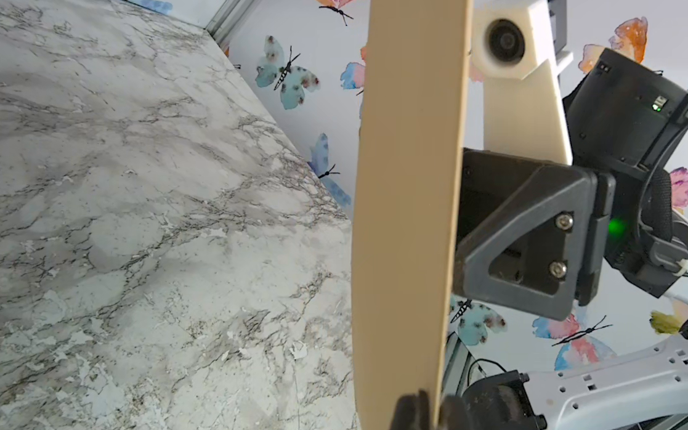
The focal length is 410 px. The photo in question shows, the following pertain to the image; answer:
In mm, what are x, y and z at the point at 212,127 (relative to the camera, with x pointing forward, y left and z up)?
(647, 184, 123)

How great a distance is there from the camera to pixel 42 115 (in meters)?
0.45

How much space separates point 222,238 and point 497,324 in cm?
50.4

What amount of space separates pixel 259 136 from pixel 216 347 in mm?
386

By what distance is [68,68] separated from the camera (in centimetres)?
51.7

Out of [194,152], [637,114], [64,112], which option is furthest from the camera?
[194,152]

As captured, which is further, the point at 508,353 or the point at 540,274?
the point at 508,353

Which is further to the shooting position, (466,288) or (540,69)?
(540,69)

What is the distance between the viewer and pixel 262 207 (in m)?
0.61

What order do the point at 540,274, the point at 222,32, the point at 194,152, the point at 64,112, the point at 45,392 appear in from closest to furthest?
the point at 540,274 < the point at 45,392 < the point at 64,112 < the point at 194,152 < the point at 222,32

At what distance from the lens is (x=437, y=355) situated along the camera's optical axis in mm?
83

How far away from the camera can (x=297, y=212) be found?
66.4 cm

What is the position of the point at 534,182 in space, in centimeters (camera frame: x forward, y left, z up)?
(15.6, -7.7, 1.2)

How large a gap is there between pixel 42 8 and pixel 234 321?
0.42 m

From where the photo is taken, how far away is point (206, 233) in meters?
0.51

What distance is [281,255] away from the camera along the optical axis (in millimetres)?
572

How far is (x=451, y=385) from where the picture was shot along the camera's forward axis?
0.67 meters

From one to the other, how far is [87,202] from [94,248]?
4.6 cm

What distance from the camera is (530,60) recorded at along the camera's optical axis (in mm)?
162

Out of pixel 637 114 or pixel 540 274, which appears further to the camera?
pixel 637 114

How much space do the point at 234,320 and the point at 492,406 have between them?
0.899ft

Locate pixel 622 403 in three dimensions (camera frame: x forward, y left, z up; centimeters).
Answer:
(38.1, -27.6, -17.5)

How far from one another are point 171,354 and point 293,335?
0.14 metres
